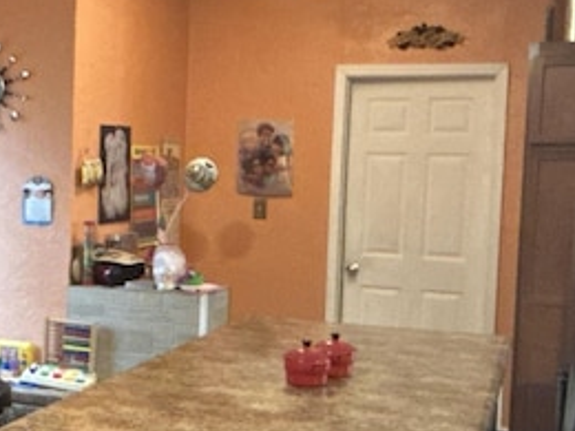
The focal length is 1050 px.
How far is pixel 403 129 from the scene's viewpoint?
5.89m

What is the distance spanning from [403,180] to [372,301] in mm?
696

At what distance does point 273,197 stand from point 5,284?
72.0 inches

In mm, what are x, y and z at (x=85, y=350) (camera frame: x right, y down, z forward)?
(-905, 605, 4597)

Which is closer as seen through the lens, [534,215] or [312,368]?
[312,368]

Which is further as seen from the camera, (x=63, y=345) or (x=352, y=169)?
(x=352, y=169)

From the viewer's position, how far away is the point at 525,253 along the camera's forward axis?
5.08m

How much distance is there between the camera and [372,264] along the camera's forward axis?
5.93 meters

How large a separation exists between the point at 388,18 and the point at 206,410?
4.15 m

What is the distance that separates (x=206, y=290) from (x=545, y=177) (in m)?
1.66

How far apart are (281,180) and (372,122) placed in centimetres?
59

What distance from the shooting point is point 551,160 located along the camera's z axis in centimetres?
504

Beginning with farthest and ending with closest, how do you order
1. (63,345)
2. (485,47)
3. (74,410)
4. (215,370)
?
1. (485,47)
2. (63,345)
3. (215,370)
4. (74,410)

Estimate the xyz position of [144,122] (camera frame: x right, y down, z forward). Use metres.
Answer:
(-0.75, -0.49, 5.45)

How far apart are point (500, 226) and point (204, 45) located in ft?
6.36

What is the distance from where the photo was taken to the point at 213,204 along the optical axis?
609cm

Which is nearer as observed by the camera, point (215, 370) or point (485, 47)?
point (215, 370)

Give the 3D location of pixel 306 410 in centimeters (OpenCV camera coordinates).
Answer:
(3, 38, 205)

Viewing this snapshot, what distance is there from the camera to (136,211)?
535 centimetres

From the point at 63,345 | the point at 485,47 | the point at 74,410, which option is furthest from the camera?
the point at 485,47

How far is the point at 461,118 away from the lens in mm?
5807

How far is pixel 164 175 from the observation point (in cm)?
543

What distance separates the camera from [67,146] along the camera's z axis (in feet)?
15.1
